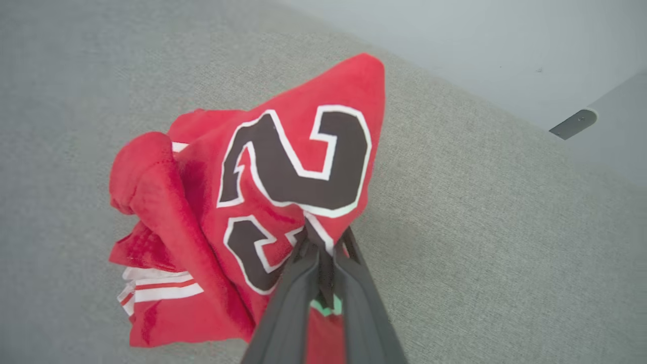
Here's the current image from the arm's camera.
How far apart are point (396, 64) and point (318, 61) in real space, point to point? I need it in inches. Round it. 4 inches
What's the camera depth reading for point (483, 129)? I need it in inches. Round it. 11 inches
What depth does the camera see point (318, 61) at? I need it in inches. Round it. 11 inches
